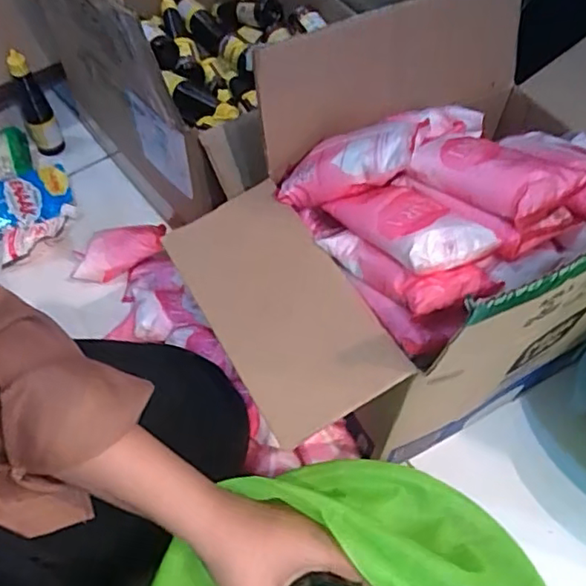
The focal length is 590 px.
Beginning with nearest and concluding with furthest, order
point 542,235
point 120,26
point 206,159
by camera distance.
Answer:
1. point 542,235
2. point 120,26
3. point 206,159

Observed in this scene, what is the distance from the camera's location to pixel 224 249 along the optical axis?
0.509 m

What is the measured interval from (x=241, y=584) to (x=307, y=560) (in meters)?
0.046

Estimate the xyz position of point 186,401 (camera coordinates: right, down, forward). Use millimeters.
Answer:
(-113, 116, 631)

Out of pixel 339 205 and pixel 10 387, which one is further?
pixel 339 205

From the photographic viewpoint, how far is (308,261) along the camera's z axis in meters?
0.500

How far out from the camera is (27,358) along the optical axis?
36.6cm

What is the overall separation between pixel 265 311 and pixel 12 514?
243 mm

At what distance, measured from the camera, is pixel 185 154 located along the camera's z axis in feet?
2.154

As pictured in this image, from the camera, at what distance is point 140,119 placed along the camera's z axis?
68.5 cm

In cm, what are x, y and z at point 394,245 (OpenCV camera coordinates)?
(7.7, -3.6, 45.3)

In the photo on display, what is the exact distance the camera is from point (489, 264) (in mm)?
469

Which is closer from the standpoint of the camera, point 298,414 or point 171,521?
point 171,521

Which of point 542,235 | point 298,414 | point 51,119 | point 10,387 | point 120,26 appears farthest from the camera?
point 51,119

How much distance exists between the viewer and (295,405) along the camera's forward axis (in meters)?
0.436

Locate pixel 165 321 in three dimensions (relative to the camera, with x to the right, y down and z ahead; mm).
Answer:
(-147, 33, 687)

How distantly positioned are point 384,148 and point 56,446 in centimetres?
32.4

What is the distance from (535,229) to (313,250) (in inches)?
6.96

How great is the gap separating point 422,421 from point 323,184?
23.3 cm

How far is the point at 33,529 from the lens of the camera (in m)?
0.448

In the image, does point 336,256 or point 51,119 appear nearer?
point 336,256

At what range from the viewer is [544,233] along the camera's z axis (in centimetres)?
47.8

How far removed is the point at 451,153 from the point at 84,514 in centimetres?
40.9
